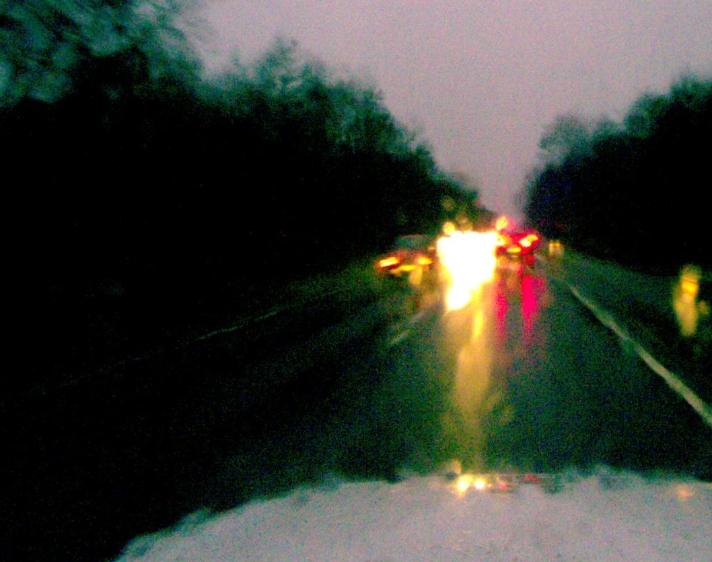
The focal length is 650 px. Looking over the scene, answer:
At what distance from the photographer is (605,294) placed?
15023 mm

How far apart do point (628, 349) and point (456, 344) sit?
2312 millimetres

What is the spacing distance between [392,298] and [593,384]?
640 inches

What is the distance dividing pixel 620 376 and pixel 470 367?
1.74m

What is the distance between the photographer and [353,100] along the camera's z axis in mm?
48704

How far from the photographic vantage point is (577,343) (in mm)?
8637

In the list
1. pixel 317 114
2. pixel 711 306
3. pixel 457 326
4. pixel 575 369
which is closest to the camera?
pixel 575 369

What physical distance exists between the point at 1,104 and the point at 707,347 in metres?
15.4

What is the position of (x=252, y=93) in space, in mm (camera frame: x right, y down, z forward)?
(-6486, -11717, 43023)

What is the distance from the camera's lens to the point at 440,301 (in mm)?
22533

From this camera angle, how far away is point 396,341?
31.8 feet

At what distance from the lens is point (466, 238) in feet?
170

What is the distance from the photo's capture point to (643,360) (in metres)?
7.27

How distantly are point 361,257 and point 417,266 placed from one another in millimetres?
23054

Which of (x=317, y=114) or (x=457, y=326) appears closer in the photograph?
(x=457, y=326)

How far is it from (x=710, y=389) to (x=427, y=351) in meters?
3.53

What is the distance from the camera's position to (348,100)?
48.6 m

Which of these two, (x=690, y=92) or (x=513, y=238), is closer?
(x=513, y=238)

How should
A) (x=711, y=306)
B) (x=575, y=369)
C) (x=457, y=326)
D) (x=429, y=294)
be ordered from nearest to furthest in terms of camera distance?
(x=575, y=369) < (x=711, y=306) < (x=457, y=326) < (x=429, y=294)

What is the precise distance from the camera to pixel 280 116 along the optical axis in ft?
129

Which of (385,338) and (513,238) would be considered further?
(513,238)

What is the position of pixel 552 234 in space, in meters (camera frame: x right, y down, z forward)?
(11.37, -2.59, 37.15)

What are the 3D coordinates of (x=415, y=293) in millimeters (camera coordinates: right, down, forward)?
(1990, 434, 22422)
